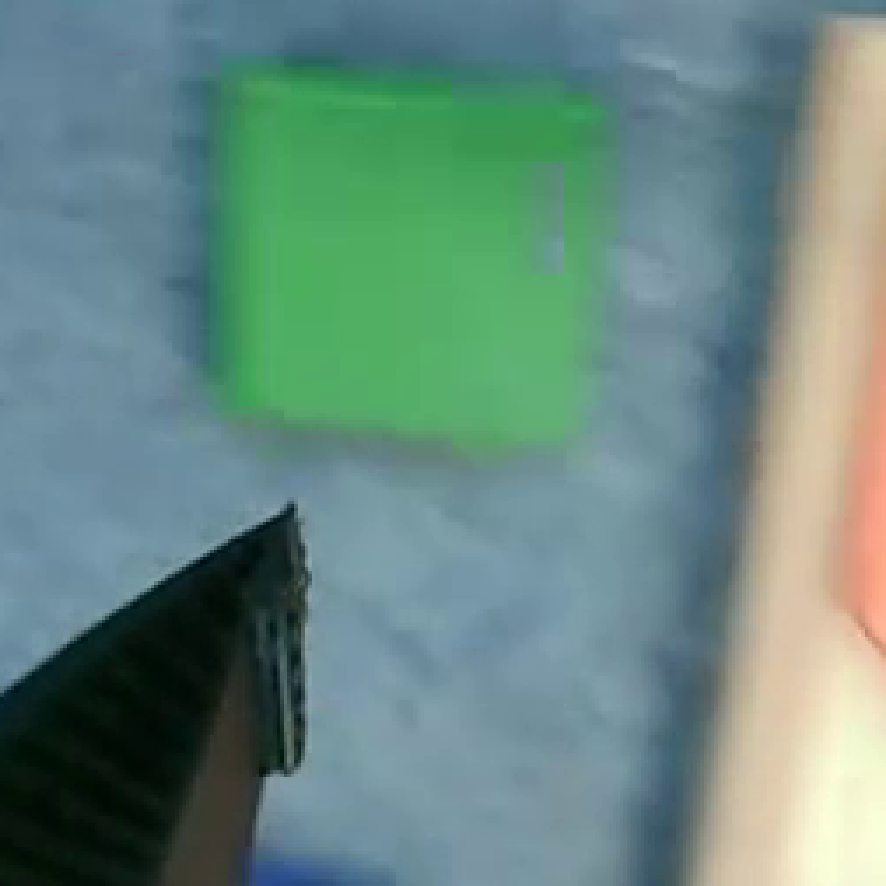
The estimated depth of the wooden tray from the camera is 18 cm.
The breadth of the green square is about 4 cm.
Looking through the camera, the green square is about 15 cm away.
